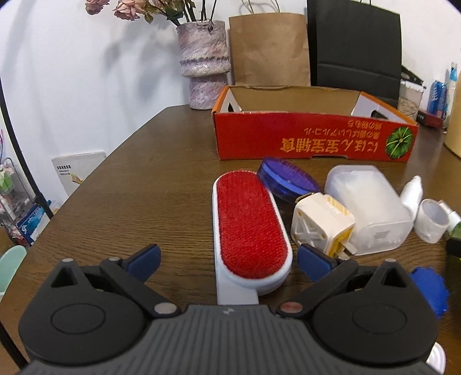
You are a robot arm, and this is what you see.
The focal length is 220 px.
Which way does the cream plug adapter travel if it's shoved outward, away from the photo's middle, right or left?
right
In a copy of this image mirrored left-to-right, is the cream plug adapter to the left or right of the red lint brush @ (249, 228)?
left
